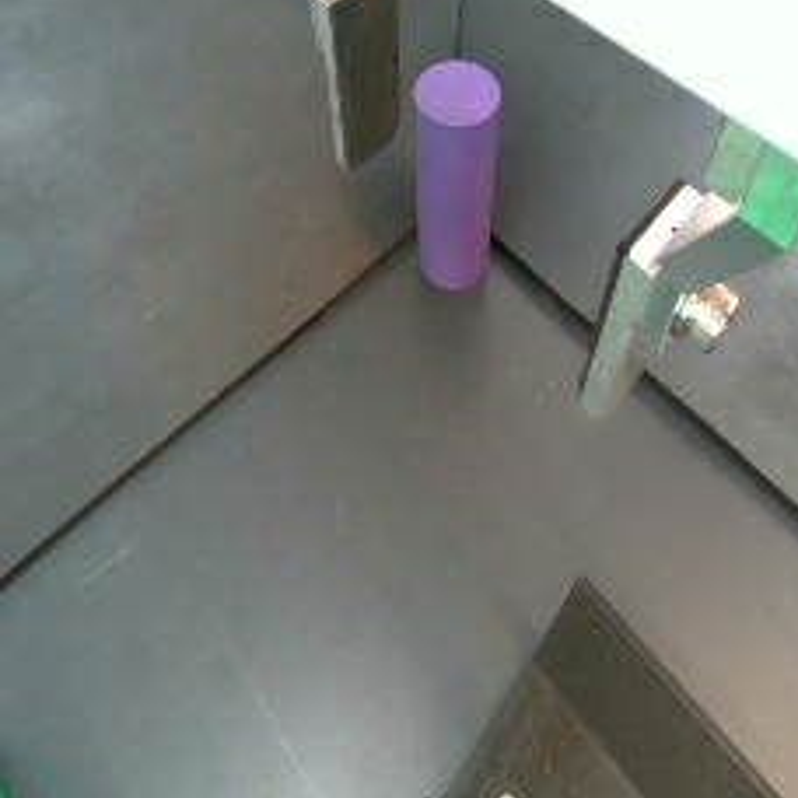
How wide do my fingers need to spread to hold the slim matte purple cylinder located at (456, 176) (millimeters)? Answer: 44 millimeters
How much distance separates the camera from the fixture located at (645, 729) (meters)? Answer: 0.234 meters
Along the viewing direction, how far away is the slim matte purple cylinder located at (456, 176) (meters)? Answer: 0.320 meters
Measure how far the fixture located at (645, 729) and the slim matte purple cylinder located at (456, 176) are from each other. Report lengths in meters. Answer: 0.231 meters
